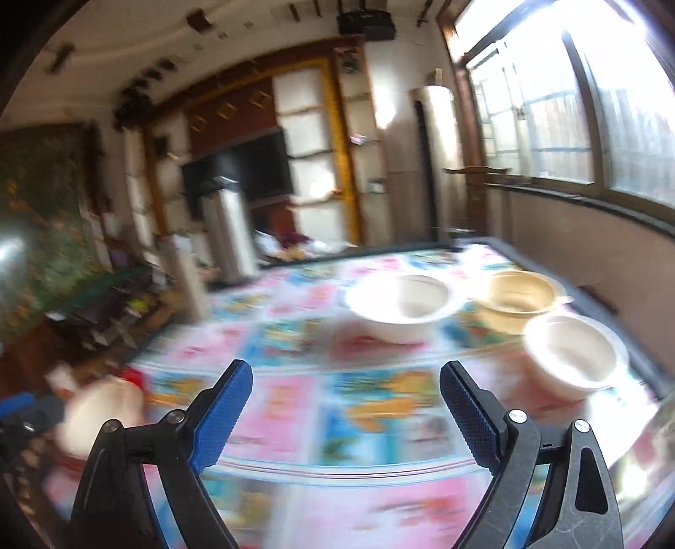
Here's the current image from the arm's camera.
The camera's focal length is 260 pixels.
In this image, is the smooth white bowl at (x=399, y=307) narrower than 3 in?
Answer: no
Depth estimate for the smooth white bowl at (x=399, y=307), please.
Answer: around 39.5 cm
